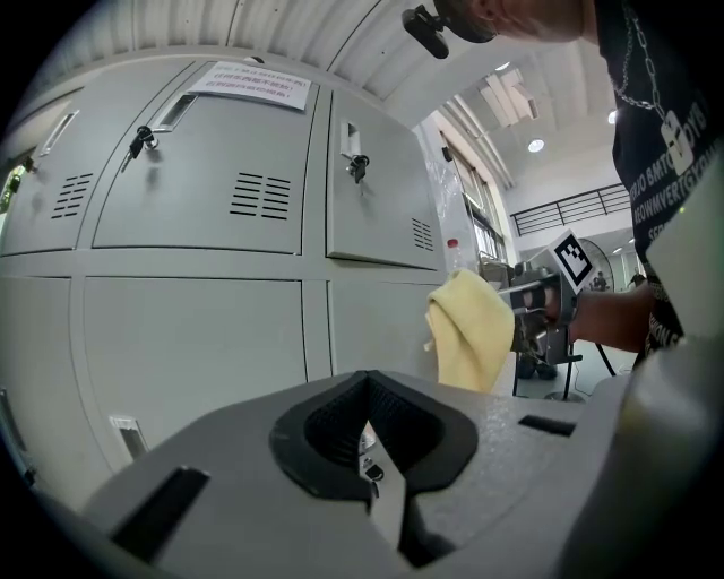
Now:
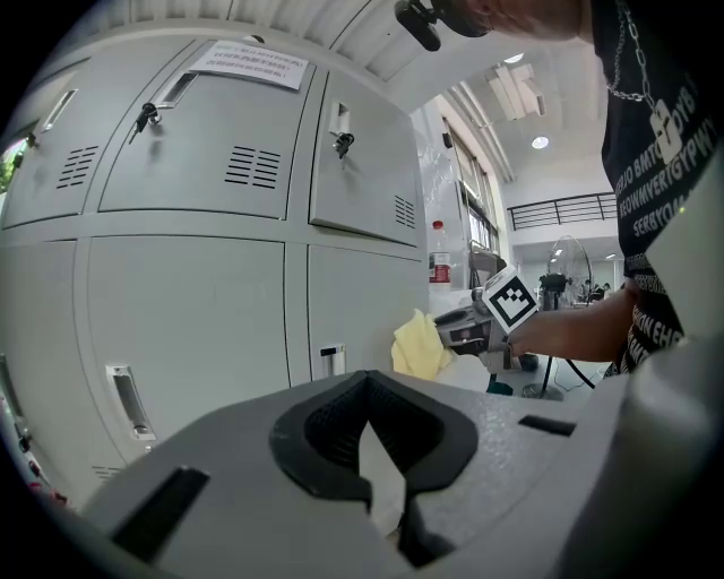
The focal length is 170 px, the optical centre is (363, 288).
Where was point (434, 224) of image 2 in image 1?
[449, 242]
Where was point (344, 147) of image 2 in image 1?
[360, 171]
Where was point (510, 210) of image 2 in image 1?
[513, 217]
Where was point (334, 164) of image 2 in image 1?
[349, 189]
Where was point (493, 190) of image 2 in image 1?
[495, 198]
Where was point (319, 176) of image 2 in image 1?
[334, 204]
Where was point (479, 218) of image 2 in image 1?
[484, 228]
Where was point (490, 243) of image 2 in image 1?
[497, 252]
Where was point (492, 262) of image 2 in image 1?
[502, 272]
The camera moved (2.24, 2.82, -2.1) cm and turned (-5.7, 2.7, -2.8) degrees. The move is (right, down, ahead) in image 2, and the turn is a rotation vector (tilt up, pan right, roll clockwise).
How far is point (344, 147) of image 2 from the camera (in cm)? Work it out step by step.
Same point in image 1: (360, 171)
Lens distortion: too large to triangulate
Depth ≈ 20.4 cm
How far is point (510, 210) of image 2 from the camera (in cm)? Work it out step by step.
Same point in image 1: (513, 217)
Lens distortion: too large to triangulate
Depth ≈ 448.5 cm
